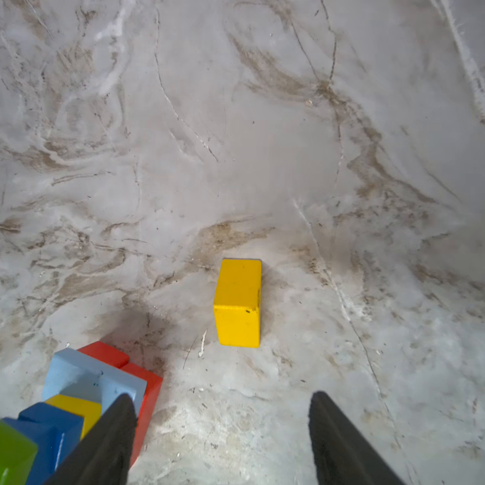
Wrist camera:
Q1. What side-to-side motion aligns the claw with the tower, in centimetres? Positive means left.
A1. 8.1

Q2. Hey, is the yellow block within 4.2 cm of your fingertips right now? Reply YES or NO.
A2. NO

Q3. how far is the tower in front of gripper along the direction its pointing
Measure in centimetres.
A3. 3.7

